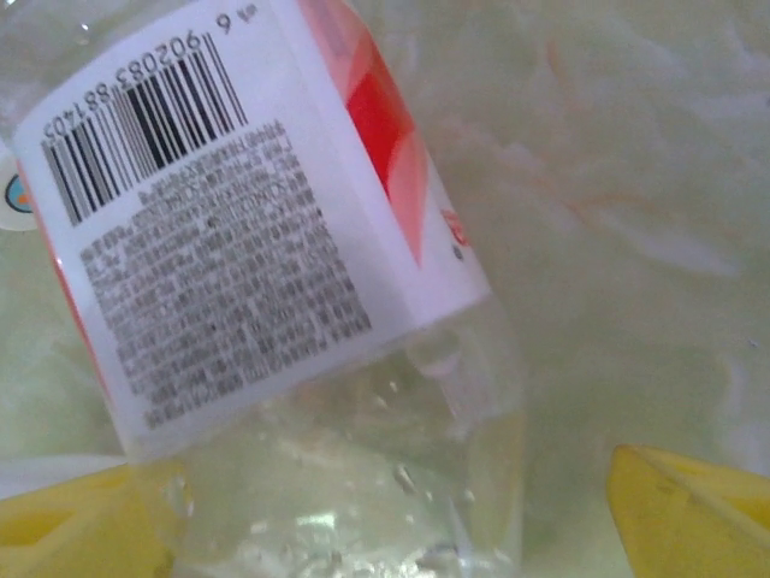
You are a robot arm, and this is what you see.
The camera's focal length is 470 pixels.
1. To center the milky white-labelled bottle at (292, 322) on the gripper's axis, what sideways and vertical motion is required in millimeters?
13 left and 46 up
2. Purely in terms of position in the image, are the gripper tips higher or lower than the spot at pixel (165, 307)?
lower
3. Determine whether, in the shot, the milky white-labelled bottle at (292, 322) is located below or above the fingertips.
above
